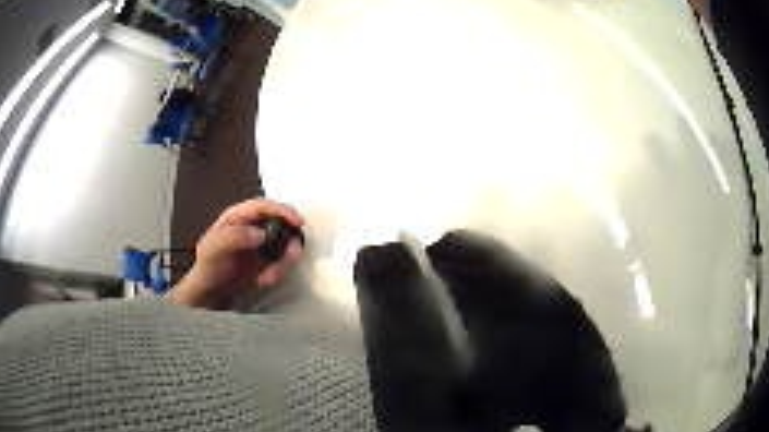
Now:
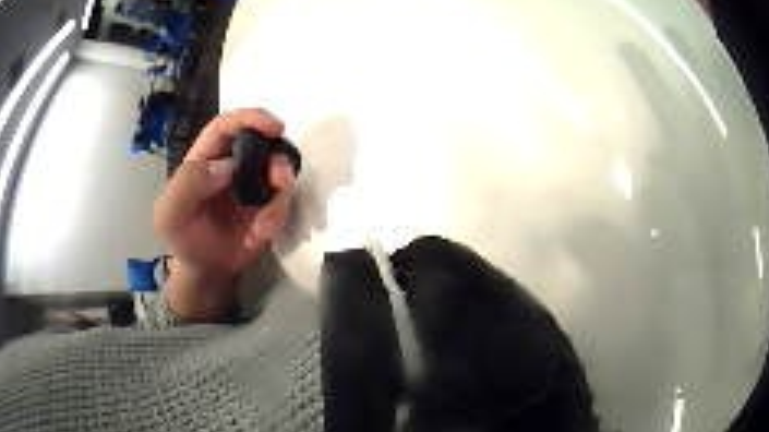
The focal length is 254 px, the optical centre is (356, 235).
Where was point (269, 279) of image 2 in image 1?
[290, 286]
